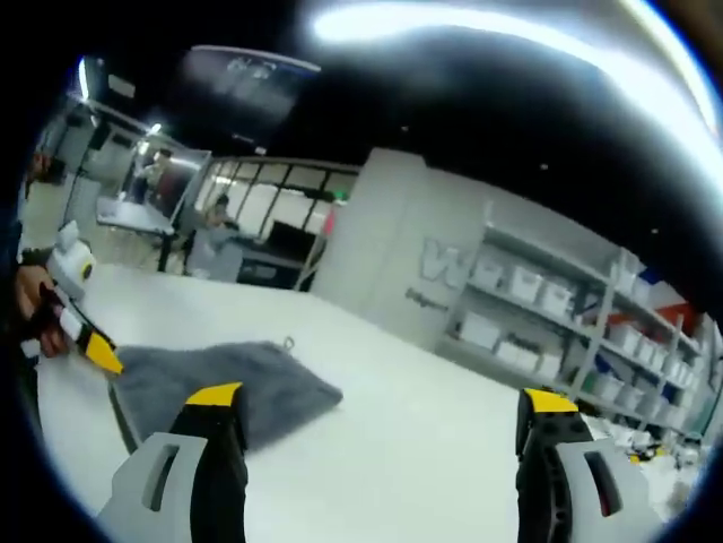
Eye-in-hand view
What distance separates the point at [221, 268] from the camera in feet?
About 6.7 ft from the camera.
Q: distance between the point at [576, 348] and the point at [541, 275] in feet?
3.4 ft or so.
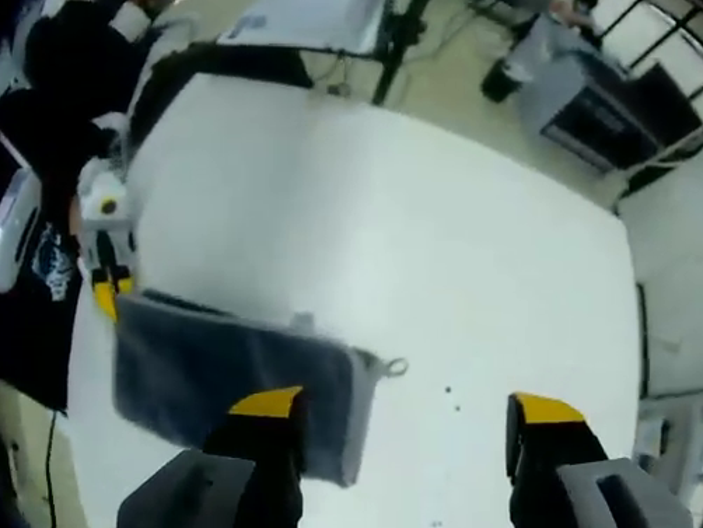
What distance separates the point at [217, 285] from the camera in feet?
About 1.2 ft from the camera.
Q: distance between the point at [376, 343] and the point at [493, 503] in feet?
1.1 ft or so.
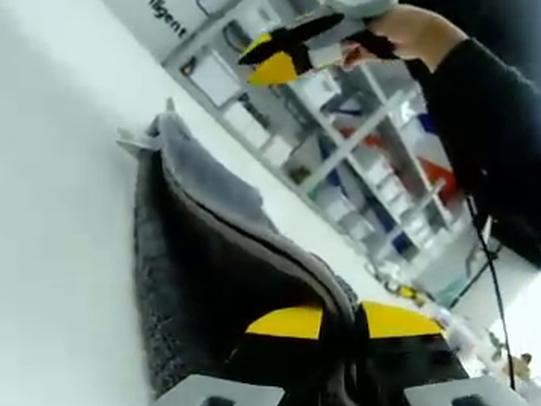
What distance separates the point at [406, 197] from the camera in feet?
About 11.7 ft from the camera.
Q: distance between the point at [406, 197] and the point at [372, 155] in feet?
2.7 ft or so.
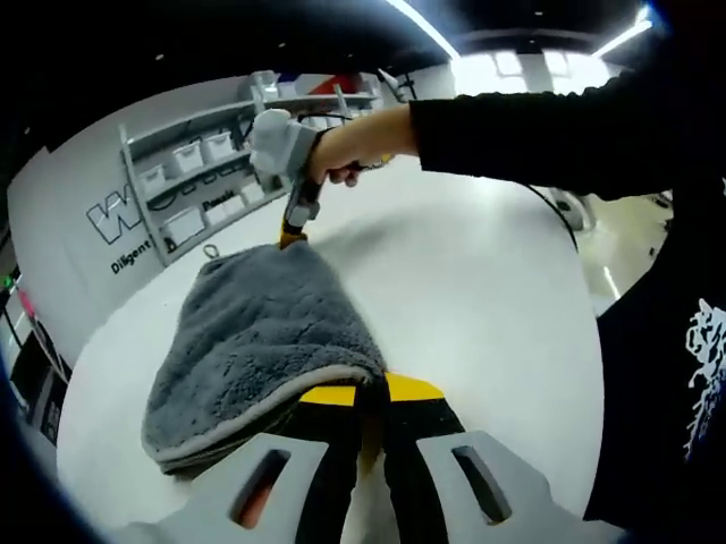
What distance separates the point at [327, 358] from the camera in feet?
About 0.4 ft from the camera.
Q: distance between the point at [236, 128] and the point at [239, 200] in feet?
3.5 ft or so.
